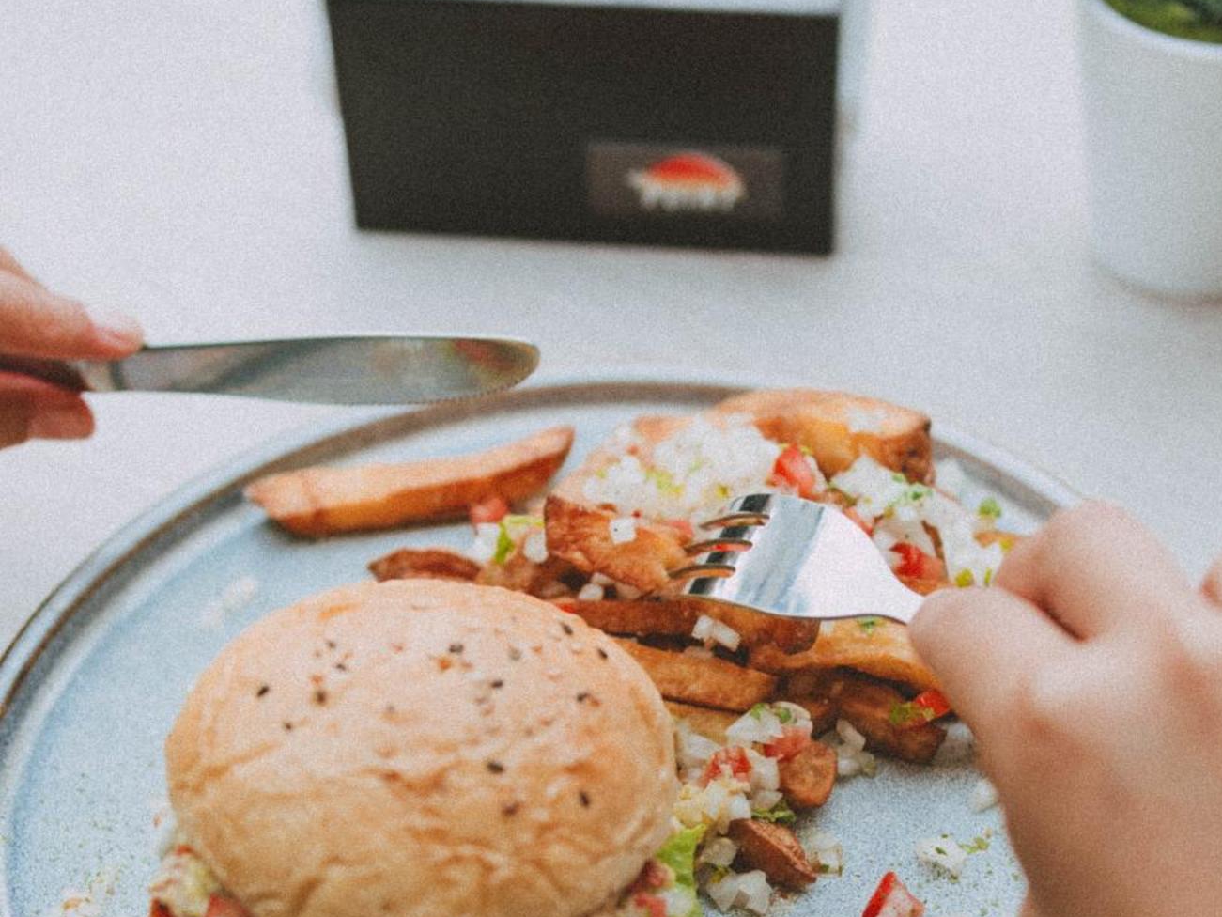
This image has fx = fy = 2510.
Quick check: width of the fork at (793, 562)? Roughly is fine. approximately 3 centimetres
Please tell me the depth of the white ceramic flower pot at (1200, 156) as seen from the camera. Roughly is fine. approximately 68 centimetres
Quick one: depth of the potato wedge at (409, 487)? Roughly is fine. approximately 63 centimetres
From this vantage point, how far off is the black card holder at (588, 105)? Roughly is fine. approximately 71 centimetres
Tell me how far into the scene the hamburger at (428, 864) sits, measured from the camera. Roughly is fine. approximately 50 centimetres
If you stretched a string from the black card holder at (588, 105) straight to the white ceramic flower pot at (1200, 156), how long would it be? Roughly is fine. approximately 17 centimetres
